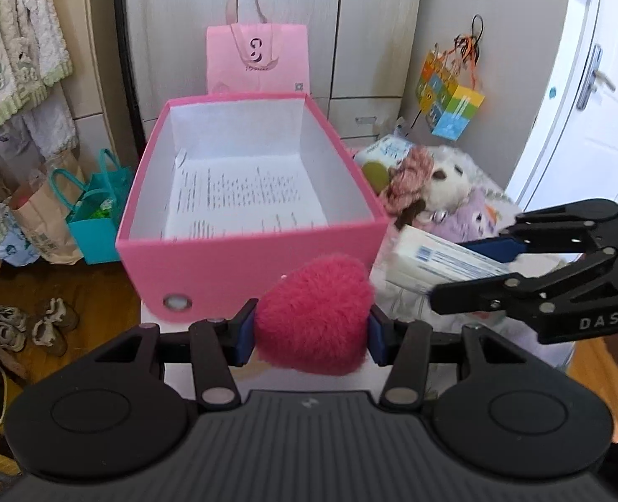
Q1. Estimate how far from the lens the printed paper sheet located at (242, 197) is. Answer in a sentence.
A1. The range from the camera to the printed paper sheet located at (242, 197) is 399 millimeters.

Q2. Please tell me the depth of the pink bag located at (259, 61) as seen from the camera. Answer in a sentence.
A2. Relative to the camera, the pink bag located at (259, 61) sits at a depth of 795 millimeters.

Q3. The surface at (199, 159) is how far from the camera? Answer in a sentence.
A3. In this image, the depth of the surface at (199, 159) is roughly 444 millimeters.

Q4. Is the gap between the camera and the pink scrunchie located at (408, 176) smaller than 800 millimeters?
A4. yes

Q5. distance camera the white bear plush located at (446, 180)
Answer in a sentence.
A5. The white bear plush located at (446, 180) is at a depth of 380 millimeters.

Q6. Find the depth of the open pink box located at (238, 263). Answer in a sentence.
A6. The range from the camera to the open pink box located at (238, 263) is 225 millimeters.

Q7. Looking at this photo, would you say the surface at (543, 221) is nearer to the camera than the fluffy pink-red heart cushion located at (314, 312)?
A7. no

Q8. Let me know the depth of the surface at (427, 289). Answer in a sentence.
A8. The surface at (427, 289) lies at roughly 173 millimeters from the camera.

